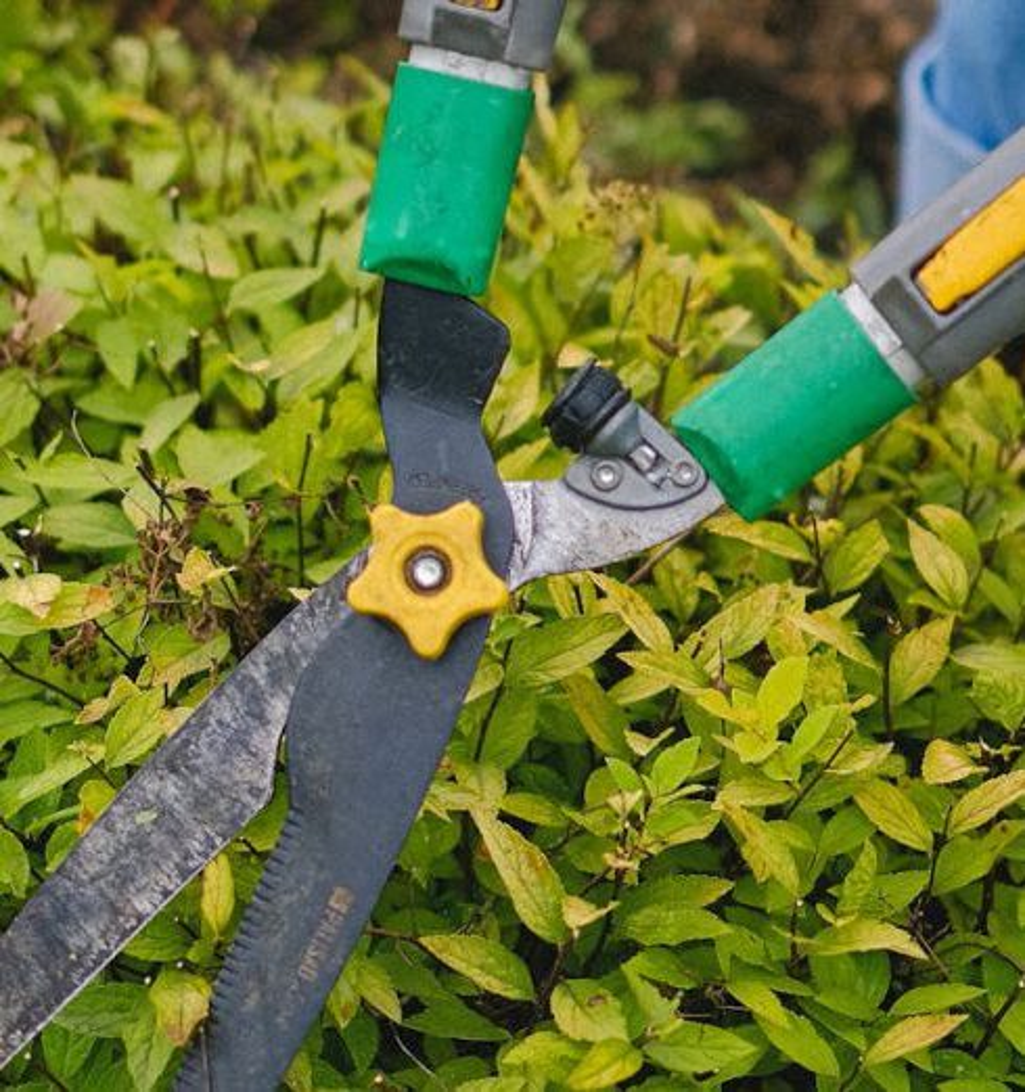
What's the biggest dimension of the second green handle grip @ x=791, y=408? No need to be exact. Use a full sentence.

The object referred to as the second green handle grip @ x=791, y=408 is roughly 6 cm long.

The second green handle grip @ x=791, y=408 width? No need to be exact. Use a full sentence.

The second green handle grip @ x=791, y=408 is approximately 4 cm in width.

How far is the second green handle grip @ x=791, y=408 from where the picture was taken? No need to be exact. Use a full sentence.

In this image, the depth of the second green handle grip @ x=791, y=408 is roughly 73 cm.

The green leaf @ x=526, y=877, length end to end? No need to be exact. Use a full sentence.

The actual length of the green leaf @ x=526, y=877 is close to 4 cm.

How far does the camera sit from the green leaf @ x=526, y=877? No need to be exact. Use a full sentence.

Along the camera's viewing axis, the green leaf @ x=526, y=877 is 74 cm out.

